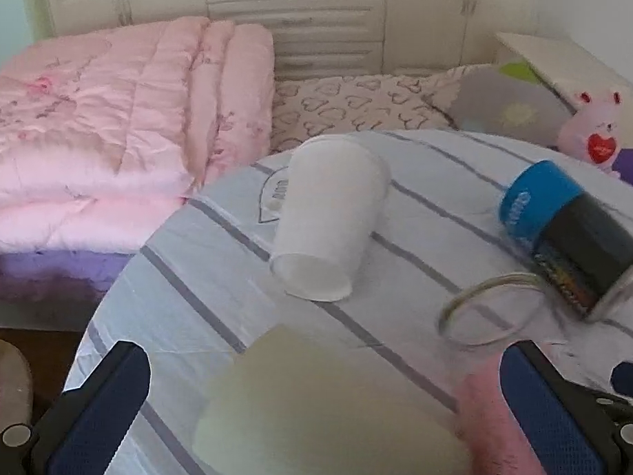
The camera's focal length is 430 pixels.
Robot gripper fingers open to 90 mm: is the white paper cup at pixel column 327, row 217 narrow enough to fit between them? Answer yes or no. Yes.
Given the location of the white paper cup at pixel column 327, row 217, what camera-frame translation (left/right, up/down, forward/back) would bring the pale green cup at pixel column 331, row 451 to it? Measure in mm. 0 mm left, then 87 mm up, then 112 mm forward.
